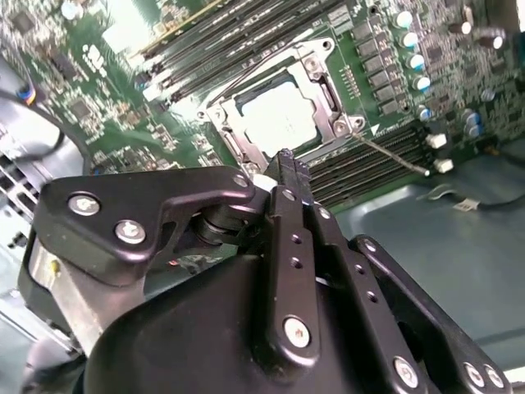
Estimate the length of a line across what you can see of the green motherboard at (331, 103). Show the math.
Real span ≈ 32.6 cm
Endpoints: (43, 103), (518, 103)
Span in pixels = 518 − 43 = 475 px
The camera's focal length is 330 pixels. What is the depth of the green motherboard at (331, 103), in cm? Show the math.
Depth = focal length × real span ÷ span in pixels = 330 × 32.6 ÷ 475 = 22.6 cm
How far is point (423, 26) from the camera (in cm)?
19.4
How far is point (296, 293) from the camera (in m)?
0.072
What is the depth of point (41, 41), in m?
0.207
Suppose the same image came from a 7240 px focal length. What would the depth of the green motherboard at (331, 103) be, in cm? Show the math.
Depth = focal length × real span ÷ span in pixels = 7240 × 32.6 ÷ 475 = 496.9 cm
